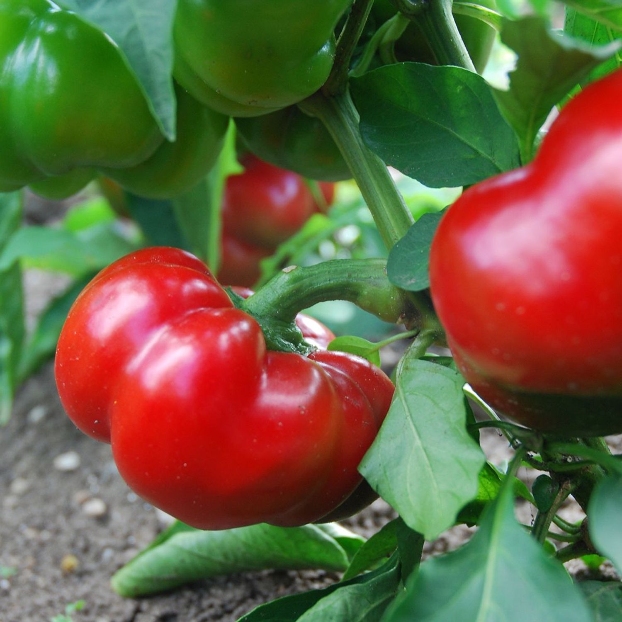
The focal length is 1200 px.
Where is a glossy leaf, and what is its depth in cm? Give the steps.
Pixel: (227, 556)
Edges: (112, 578), (338, 543)
Size in the image = sqrt((338 - 112)**2 + (578 - 543)**2) = 229 px
Physical size ~ 7.4 cm
Depth = focal length * physical size / size in the image = 1200 * 7.4 / 229 = 38.8 cm
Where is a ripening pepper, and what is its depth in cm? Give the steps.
Pixel: (215, 399)
Edges: (70, 314), (366, 491)
Size in the image = sqrt((366 - 70)**2 + (491 - 314)**2) = 345 px
Physical size ~ 8.7 cm
Depth = focal length * physical size / size in the image = 1200 * 8.7 / 345 = 30.3 cm
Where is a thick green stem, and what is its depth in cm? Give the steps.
Pixel: (332, 288)
Edges: (246, 300), (403, 290)
Size in the image = sqrt((403 - 246)**2 + (300 - 290)**2) = 157 px
Physical size ~ 4.3 cm
Depth = focal length * physical size / size in the image = 1200 * 4.3 / 157 = 32.9 cm
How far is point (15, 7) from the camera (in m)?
0.344
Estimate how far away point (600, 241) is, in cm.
24.8
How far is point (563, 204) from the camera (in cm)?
25.2
